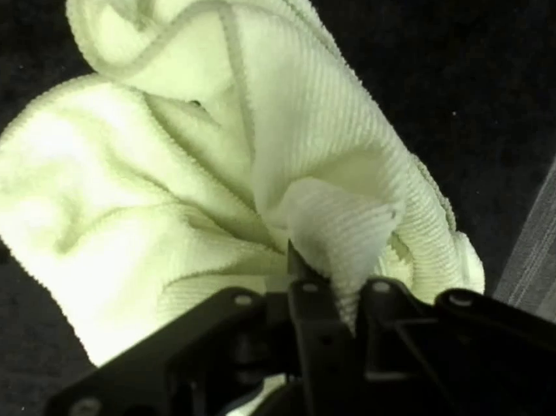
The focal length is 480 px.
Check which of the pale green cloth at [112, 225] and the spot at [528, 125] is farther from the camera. spot at [528, 125]
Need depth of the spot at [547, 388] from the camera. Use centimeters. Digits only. 10.9
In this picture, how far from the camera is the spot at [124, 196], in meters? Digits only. 0.183
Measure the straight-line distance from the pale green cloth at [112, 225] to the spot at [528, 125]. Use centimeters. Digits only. 18.6
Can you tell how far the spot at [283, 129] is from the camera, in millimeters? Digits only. 158
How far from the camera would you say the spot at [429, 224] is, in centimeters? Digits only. 17.4
